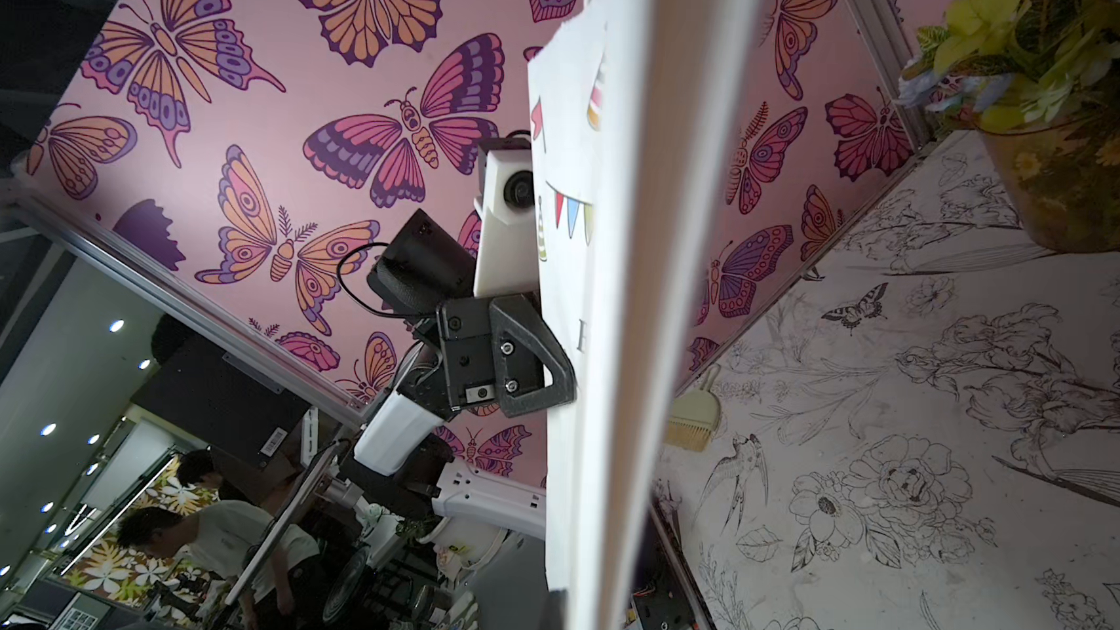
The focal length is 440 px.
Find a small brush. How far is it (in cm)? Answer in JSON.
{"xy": [694, 415], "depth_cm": 76.4}
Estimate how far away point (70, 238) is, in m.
0.61
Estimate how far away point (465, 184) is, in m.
0.69
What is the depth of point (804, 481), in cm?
55.2
